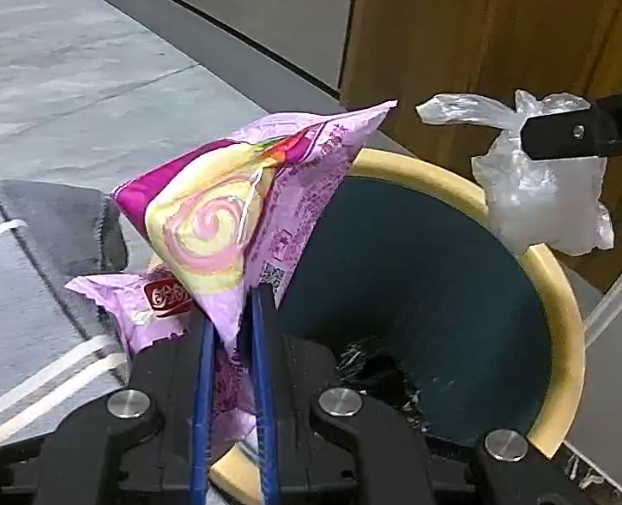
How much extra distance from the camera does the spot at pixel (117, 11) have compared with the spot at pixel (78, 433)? 986 mm
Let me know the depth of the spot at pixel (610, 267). 514 mm
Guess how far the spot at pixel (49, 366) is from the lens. 264 mm
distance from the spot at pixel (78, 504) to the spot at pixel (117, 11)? 1225 mm
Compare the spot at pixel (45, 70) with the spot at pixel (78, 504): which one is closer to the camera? the spot at pixel (78, 504)
